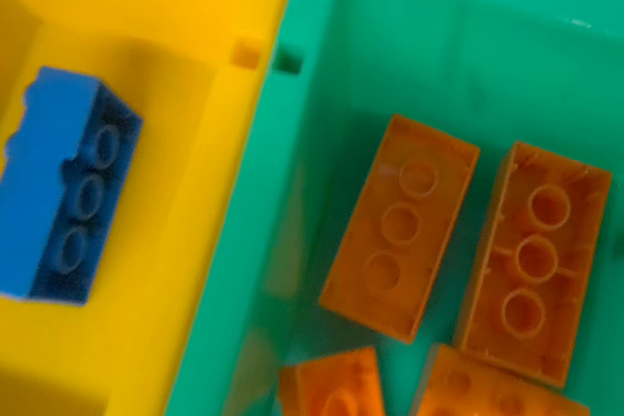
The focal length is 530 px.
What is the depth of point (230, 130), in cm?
11.4
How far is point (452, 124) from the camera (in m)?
0.175
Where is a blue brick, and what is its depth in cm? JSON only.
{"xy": [32, 258], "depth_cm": 15.2}
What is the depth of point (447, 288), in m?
0.179
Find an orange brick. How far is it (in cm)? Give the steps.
Position in the image: (524, 298)
Edges: (507, 368), (564, 157)
Size in the image = sqrt((564 - 507)^2 + (368 - 157)^2) = 219 px
Actual size: about 6.3 cm
Depth = focal length * actual size / size in the image = 530 * 6.3 / 219 = 15.2 cm
